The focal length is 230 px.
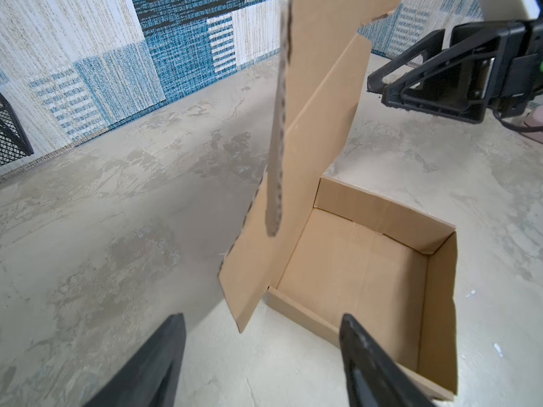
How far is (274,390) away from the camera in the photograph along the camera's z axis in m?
0.21

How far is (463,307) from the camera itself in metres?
0.26

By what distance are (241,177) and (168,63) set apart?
0.30 meters

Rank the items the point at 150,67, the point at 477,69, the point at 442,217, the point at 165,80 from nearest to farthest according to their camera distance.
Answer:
1. the point at 477,69
2. the point at 442,217
3. the point at 150,67
4. the point at 165,80

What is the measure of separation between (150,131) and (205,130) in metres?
0.10

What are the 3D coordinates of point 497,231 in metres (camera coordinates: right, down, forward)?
(0.298, 0.034, 0.315)

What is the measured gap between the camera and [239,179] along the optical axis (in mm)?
348

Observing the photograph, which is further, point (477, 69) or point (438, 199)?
point (438, 199)

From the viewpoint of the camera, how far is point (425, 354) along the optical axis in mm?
221

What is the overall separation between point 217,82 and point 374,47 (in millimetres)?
470

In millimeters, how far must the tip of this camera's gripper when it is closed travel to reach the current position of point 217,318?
165

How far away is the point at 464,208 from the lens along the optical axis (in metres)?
0.34

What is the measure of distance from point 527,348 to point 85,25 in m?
0.68

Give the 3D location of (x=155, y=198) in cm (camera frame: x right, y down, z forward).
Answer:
(-16.9, -0.7, 32.2)

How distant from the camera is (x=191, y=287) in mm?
255

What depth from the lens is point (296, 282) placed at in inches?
10.36

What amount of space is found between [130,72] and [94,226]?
28.6 centimetres

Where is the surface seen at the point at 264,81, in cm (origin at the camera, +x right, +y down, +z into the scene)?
(-1.8, -26.6, 52.3)

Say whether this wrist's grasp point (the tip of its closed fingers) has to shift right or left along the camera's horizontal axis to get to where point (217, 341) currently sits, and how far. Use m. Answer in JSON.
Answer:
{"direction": "left", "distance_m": 0.050}

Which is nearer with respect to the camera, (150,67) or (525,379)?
(525,379)

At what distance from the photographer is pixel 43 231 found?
0.29 metres

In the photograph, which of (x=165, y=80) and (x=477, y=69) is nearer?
(x=477, y=69)

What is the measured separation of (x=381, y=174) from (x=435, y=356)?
0.23 metres

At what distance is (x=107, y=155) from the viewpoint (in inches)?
14.50

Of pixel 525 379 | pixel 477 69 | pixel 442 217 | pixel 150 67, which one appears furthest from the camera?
pixel 150 67

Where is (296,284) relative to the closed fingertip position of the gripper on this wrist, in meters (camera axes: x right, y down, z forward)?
(0.031, 0.038, 0.165)

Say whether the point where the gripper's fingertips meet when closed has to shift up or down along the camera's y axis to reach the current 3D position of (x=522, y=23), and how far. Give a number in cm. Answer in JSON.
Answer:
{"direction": "up", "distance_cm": 16.7}
